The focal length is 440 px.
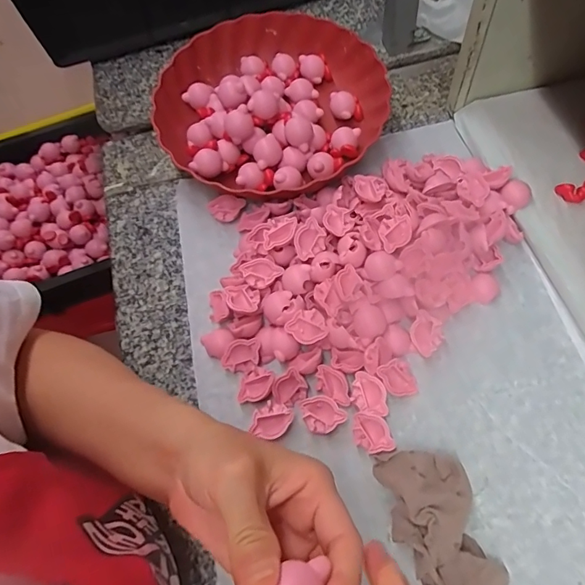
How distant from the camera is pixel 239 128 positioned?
43.7 cm

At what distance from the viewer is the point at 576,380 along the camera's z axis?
35.0 cm

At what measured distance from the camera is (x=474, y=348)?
1.224ft

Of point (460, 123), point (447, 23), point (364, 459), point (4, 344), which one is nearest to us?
point (4, 344)

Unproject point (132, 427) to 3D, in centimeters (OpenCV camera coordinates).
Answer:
(-9.5, 8.2, 27.9)

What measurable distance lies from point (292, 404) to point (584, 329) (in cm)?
25.6

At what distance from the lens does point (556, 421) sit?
0.34 m

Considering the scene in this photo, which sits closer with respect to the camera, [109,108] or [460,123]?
[460,123]

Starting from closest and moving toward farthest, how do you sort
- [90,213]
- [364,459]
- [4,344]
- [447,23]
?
[4,344] < [364,459] < [447,23] < [90,213]

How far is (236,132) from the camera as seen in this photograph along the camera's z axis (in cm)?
43.7

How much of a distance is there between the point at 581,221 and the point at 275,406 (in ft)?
1.07

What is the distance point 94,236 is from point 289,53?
0.40 m

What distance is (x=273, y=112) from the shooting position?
463 millimetres

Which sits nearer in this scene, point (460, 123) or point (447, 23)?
point (460, 123)

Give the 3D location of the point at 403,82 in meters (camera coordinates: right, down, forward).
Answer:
(0.138, -0.258, 0.511)

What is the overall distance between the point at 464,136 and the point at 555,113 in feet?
0.32

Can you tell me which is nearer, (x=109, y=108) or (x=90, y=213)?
(x=109, y=108)

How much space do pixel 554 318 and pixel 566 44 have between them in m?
0.28

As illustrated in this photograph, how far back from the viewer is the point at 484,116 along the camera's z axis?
0.45 m

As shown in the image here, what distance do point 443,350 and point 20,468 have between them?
0.30 meters

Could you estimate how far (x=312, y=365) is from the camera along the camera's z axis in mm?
362

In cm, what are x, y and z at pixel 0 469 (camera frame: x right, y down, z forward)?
(-12.9, 7.8, 21.0)

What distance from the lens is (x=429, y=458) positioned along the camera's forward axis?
331 mm
